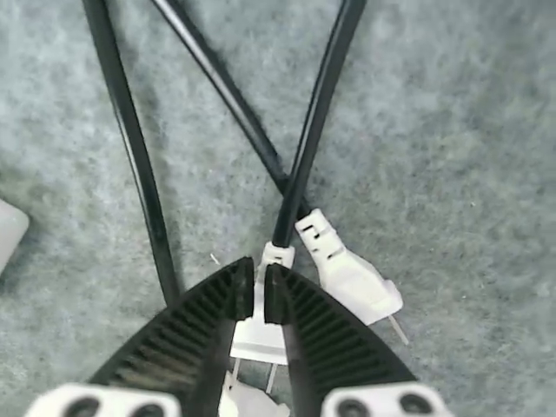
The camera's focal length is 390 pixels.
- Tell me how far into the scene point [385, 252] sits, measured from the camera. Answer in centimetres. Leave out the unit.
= 13.2
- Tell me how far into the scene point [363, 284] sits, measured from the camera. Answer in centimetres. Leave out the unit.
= 12.4
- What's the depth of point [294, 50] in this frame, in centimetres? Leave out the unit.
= 11.0
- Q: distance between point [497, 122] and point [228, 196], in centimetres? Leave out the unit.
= 8.4
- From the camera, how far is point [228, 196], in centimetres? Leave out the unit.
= 12.6
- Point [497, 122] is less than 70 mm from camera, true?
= No
